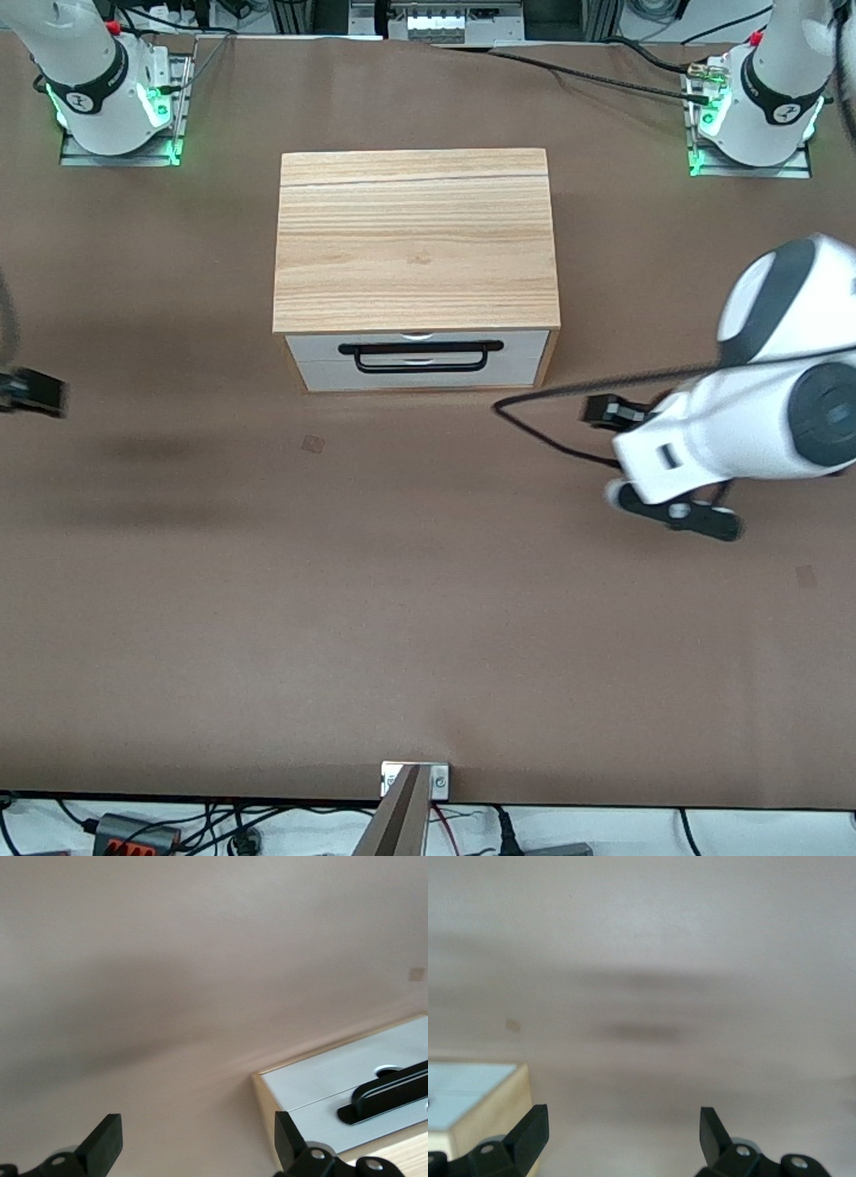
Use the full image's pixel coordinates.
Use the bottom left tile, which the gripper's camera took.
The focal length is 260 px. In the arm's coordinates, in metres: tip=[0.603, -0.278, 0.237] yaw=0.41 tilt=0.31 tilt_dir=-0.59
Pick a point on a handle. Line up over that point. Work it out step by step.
Handle: pixel (388, 1097)
Spot straight below the gripper: (181, 1008)
Gap right in the image ≈ 0.235 m
Gap up in the image ≈ -0.084 m
Image right, in the arm's axes = (cos(yaw), sin(yaw)) = (cos(0.41), sin(0.41)) = (0.917, 0.399)
Image up, in the arm's axes = (-sin(yaw), cos(yaw)) = (-0.399, 0.917)
Move = gap right × image right + gap up × image up = 0.235 × (0.917, 0.399) + (-0.084) × (-0.399, 0.917) = (0.249, 0.017) m
New position = tip + move = (0.603, -0.278) + (0.249, 0.017) = (0.852, -0.261) m
Length of the move = √(0.249² + 0.017²) = 0.250 m
Lined up before the move (within 0.02 m)? 0.250 ≥ 0.02, so no
